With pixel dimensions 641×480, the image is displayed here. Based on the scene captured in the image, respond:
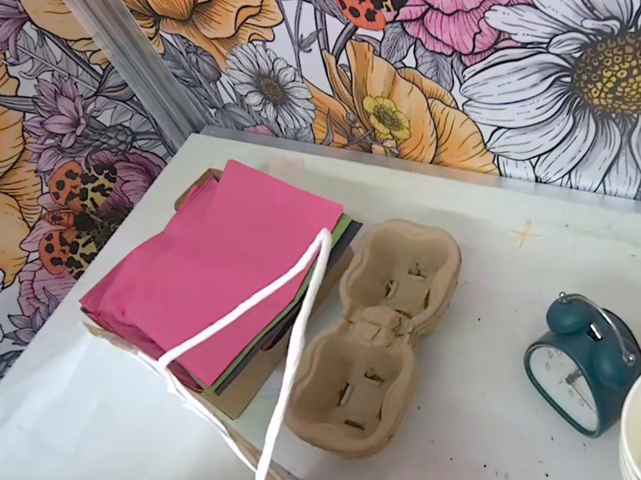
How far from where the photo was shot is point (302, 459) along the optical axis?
488mm

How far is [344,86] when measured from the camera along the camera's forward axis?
664 millimetres

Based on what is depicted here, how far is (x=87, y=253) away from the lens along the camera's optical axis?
82.8 centimetres

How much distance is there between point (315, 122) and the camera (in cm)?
75.2

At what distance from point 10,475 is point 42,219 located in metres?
0.530

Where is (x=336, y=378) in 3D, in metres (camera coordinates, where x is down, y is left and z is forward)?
(0.120, -0.018, 0.488)

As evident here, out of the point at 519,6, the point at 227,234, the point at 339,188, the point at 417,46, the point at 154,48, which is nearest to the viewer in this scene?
the point at 519,6

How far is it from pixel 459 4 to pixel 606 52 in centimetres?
13.7

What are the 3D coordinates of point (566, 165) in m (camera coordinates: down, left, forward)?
(-0.075, -0.265, 0.547)

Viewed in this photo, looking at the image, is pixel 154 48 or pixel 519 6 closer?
pixel 519 6

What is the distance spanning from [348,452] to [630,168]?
37.7 centimetres

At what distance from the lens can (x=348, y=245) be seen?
0.529 m

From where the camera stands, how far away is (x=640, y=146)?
47.6 cm

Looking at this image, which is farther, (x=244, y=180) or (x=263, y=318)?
(x=244, y=180)

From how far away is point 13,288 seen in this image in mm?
762

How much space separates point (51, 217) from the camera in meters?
0.787

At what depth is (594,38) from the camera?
434 mm

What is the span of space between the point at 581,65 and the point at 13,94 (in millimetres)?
630

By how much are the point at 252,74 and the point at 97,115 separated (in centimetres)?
21.7

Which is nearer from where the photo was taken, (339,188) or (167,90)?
(339,188)

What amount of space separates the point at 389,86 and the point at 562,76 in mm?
202

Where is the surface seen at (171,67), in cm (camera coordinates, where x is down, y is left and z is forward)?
(-21.5, 19.1, 83.9)

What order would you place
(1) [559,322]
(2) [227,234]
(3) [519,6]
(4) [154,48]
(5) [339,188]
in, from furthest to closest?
(4) [154,48], (5) [339,188], (2) [227,234], (3) [519,6], (1) [559,322]
